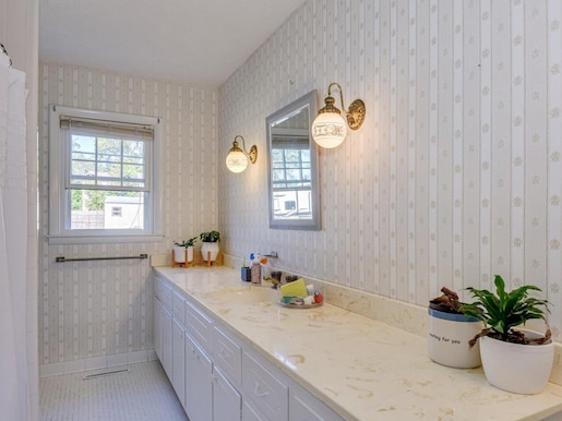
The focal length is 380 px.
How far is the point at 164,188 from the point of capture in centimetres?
355

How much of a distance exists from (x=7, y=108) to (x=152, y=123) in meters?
2.52

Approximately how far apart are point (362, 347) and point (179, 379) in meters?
1.66

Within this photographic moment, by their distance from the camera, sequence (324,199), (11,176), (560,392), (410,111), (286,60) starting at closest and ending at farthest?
(560,392) → (11,176) → (410,111) → (324,199) → (286,60)

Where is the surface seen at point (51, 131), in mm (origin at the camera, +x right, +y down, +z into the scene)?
(-1866, -644, 3171)

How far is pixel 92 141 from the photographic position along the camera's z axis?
132 inches

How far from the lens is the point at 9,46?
1377 millimetres

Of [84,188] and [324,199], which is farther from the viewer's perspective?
[84,188]

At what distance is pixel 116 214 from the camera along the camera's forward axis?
3.45m

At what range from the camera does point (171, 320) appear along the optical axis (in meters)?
2.73

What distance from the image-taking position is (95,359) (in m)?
3.29

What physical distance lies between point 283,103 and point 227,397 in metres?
1.76

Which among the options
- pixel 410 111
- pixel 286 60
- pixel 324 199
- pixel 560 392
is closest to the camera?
pixel 560 392

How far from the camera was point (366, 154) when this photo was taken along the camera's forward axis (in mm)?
1733

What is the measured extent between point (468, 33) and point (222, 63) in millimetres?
2268

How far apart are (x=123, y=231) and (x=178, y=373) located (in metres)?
1.48

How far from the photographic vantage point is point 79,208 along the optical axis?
10.9 feet

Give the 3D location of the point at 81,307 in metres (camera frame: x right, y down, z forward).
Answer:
(-1.70, 0.83, 3.28)

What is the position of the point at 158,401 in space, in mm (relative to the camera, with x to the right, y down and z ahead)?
(-864, 1361, 2677)

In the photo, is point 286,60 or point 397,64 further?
point 286,60

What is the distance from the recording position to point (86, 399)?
2.73 m

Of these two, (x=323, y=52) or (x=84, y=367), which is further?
(x=84, y=367)

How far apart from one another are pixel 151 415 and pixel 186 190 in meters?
1.93
